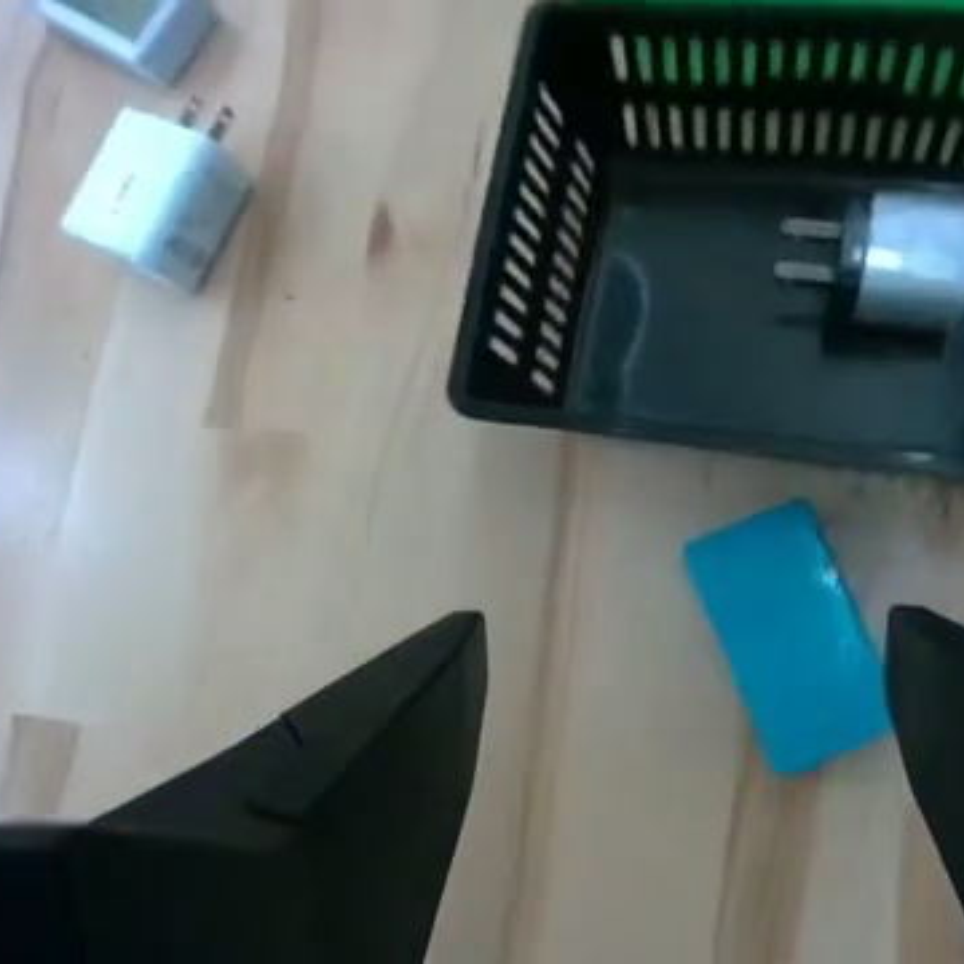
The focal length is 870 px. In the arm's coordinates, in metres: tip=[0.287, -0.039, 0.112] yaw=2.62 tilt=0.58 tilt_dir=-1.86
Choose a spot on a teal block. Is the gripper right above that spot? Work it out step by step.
Teal block: at (788, 635)
Spot straight below the gripper: (720, 660)
Error right in the picture ≈ 0.017 m
Error up in the picture ≈ 0.006 m
Picture right, in the arm's axes = (cos(yaw), sin(yaw)) = (cos(2.62), sin(2.62)) = (-0.867, 0.498)
Picture up, in the arm's axes = (-sin(yaw), cos(yaw)) = (-0.498, -0.867)
Move = error right × picture right + error up × picture up = 0.017 × (-0.867, 0.498) + 0.006 × (-0.498, -0.867) = (-0.018, 0.003) m
New position = tip + move = (0.287, -0.039) + (-0.018, 0.003) = (0.269, -0.036) m
Distance to move = √((-0.018)² + 0.003²) = 0.018 m
Lined up (within 0.02 m)? 0.018 < 0.02, so yes
